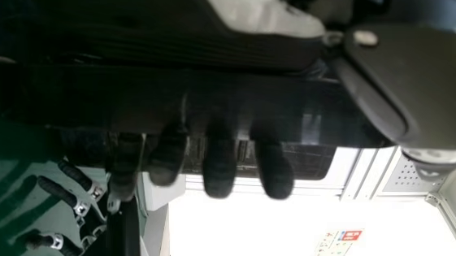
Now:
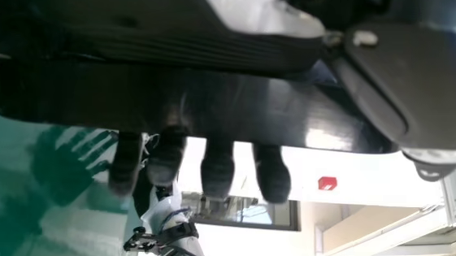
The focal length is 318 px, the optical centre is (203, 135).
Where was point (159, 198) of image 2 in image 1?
out of view
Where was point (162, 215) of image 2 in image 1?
out of view
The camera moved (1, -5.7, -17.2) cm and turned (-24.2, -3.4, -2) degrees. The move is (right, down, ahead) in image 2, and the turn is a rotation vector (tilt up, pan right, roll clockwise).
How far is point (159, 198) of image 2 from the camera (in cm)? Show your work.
In image 1: out of view, so can't triangulate
Estimated depth ≈ 38.0 cm
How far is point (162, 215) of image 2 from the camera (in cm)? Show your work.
In image 1: out of view, so can't triangulate
Estimated depth ≈ 37.2 cm
